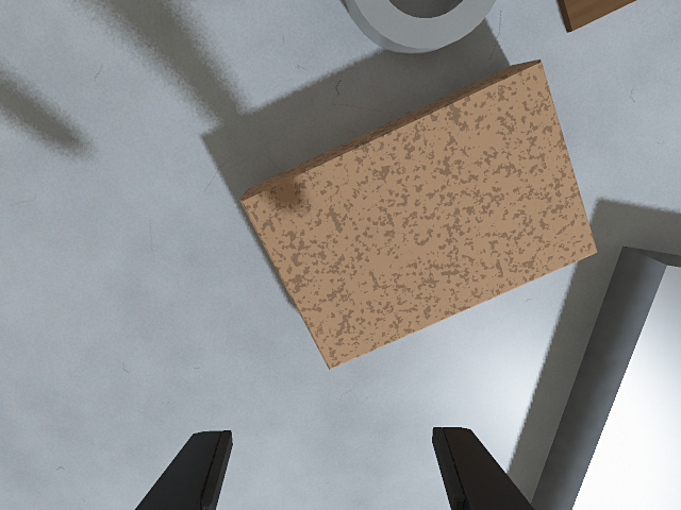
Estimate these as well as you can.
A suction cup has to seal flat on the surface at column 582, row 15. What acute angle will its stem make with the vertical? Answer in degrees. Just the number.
0

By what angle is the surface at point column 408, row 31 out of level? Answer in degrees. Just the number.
0

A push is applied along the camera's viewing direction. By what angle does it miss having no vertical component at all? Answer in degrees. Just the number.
73

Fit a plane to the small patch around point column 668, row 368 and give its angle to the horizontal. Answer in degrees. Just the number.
0

